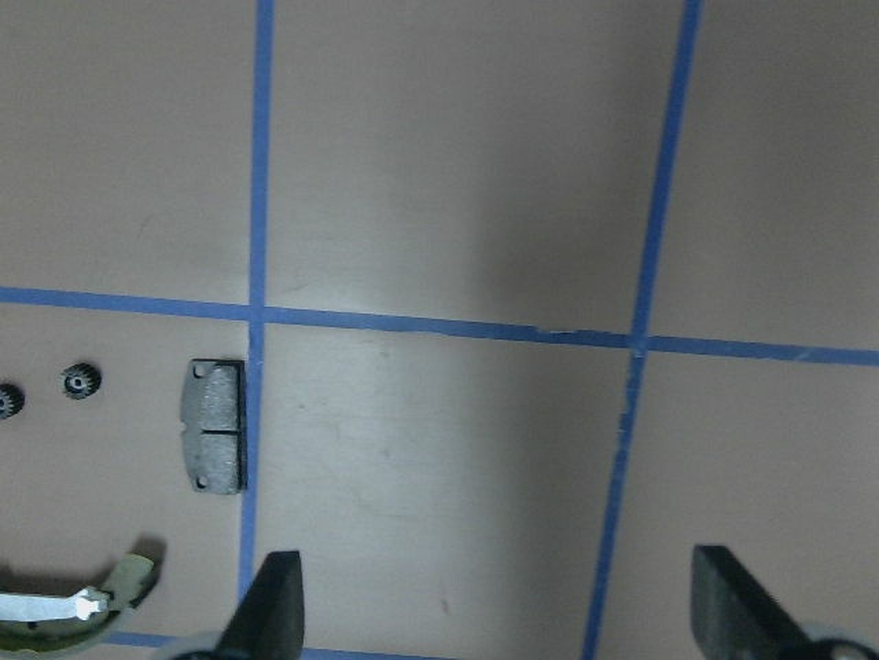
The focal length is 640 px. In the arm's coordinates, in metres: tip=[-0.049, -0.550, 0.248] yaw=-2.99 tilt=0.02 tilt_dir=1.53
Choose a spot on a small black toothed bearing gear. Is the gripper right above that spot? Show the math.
Small black toothed bearing gear: pixel (80, 378)
Where the gripper would land: (467, 371)
Gap right in the picture ≈ -0.244 m
Gap up in the picture ≈ 0.001 m
Picture right, in the arm's axes = (cos(yaw), sin(yaw)) = (cos(-2.99), sin(-2.99)) = (-0.989, -0.151)
Picture up, in the arm's axes = (-sin(yaw), cos(yaw)) = (0.151, -0.989)
Move = gap right · picture right + gap up · picture up = -0.244 · (-0.989, -0.151) + 0.001 · (0.151, -0.989) = (0.241, 0.036) m
Goal = tip + move = (-0.049, -0.550) + (0.241, 0.036) = (0.192, -0.514) m
Distance to move = √(0.241² + 0.036²) = 0.244 m
Lined up (within 0.02 m)? 0.244 ≥ 0.02, so no
